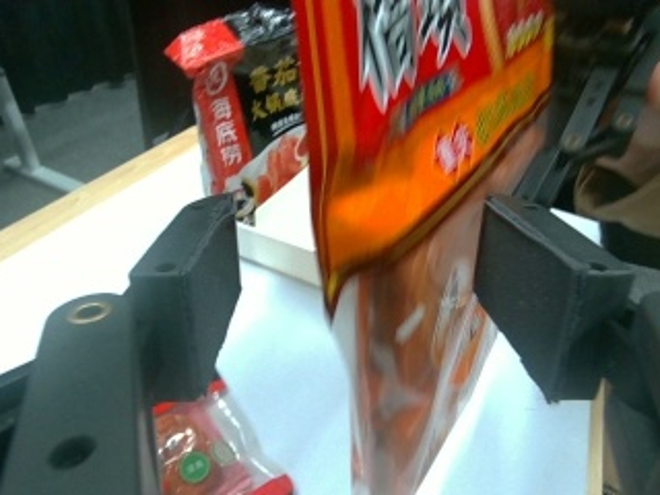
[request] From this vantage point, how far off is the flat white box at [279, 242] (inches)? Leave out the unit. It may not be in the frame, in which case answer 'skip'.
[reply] 15.2
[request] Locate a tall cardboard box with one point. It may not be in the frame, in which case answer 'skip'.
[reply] skip
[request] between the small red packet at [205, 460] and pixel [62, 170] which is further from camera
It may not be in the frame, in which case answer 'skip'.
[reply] pixel [62, 170]
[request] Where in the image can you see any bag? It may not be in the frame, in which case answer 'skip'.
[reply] [430, 135]
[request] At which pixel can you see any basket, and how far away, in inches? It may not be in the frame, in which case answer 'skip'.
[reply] skip
